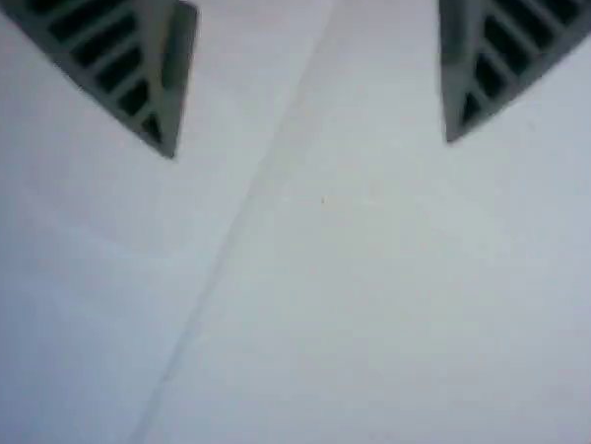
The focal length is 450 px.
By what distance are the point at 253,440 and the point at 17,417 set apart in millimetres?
144

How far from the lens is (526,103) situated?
0.851 feet

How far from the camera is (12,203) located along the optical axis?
10.25 inches

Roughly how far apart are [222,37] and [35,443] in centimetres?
26.7

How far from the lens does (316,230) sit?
26.1 cm

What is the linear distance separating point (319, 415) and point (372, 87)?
0.636ft

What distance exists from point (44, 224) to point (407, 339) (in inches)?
8.80

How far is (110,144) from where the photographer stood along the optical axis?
258 mm

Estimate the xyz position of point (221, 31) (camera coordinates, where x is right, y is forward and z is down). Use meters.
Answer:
(-0.043, 0.256, -0.109)

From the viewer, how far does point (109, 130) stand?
0.847 ft

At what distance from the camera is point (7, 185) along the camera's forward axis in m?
0.260

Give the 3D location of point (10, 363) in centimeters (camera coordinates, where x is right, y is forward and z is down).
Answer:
(-17.2, 26.5, 8.5)

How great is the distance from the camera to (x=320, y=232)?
262mm

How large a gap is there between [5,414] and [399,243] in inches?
10.18

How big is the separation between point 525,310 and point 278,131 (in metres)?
0.176

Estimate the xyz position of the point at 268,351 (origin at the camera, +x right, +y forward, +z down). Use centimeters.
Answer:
(-1.6, 26.5, 7.7)

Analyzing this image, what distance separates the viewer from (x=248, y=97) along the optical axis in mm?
258

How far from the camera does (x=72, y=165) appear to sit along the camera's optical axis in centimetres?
25.9
